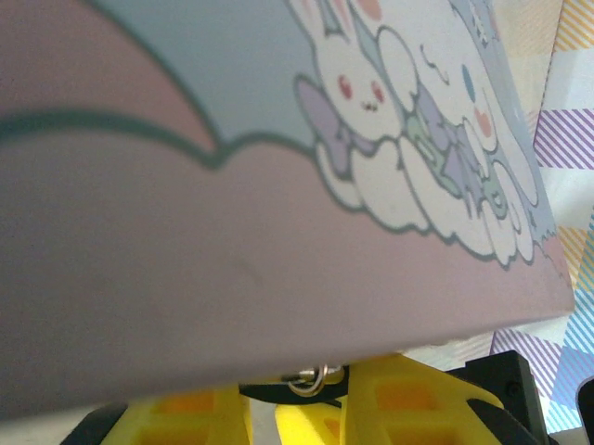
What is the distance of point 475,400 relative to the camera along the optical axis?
7.1 centimetres

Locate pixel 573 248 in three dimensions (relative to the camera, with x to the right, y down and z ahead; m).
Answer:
(0.420, 0.038, 0.538)

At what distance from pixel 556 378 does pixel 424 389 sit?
2.088ft

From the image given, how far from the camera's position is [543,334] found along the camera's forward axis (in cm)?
56.1

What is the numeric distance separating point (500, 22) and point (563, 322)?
1.465 feet

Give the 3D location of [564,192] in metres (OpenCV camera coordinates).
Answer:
(0.415, -0.048, 0.547)

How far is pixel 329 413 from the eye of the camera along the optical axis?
108 millimetres

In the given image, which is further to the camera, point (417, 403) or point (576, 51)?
point (576, 51)

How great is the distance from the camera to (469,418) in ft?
0.22

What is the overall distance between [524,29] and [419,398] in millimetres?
476

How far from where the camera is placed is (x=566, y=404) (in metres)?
0.54

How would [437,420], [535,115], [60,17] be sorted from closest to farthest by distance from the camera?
[60,17]
[437,420]
[535,115]

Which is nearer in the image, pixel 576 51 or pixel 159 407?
pixel 159 407

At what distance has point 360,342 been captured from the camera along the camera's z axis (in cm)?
7.4

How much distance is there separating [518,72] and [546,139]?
0.698 feet

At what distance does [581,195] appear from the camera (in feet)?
1.75

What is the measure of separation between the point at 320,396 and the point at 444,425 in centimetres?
4.8

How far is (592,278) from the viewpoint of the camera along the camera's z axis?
52.2 centimetres

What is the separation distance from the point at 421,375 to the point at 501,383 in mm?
94

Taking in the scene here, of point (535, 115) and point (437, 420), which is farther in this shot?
point (535, 115)

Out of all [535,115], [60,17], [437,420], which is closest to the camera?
[60,17]

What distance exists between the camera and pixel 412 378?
3.06 inches

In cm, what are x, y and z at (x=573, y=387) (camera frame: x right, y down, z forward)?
(41.7, 24.2, 53.5)
